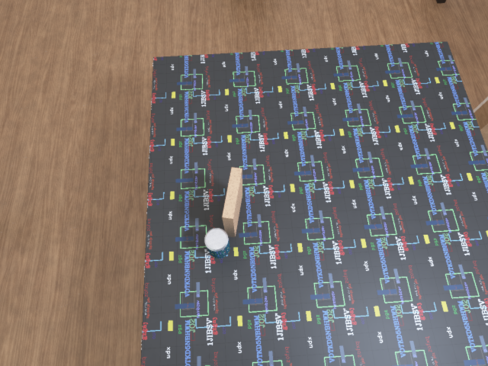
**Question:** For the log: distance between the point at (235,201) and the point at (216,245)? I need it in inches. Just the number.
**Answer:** 5.5

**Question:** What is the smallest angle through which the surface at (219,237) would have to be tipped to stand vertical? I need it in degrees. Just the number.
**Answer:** 90

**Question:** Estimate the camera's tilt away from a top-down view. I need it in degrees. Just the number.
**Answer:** 22

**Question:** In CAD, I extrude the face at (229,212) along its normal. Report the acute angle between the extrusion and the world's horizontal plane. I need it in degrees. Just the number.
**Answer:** 89

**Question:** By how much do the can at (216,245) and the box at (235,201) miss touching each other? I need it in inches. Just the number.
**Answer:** 0.4

